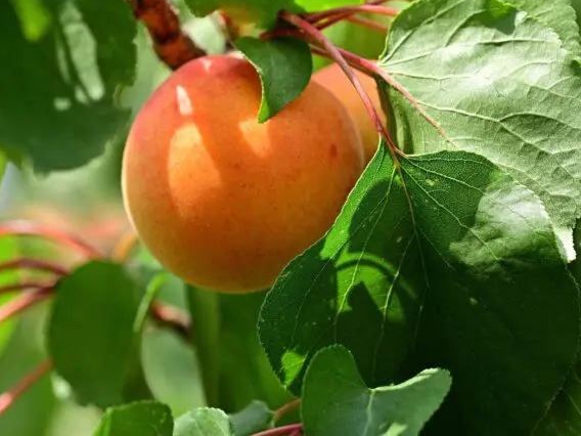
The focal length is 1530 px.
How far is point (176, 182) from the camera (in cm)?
29.9
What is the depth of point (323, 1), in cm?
30.9
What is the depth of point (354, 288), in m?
0.281
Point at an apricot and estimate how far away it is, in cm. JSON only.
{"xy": [234, 174], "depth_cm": 29.4}
